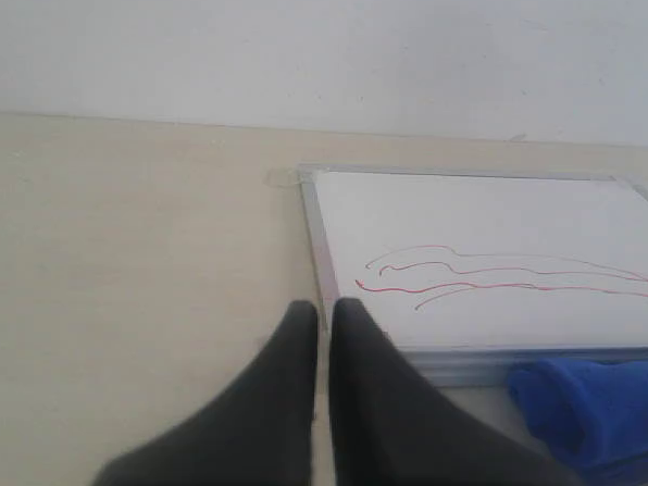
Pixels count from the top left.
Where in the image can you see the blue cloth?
(596, 413)
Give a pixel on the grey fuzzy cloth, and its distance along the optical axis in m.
I can't tell, because I don't see any grey fuzzy cloth.
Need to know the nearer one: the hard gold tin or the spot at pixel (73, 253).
I can't see the hard gold tin here.
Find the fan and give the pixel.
I can't answer that: there isn't a fan in the photo.
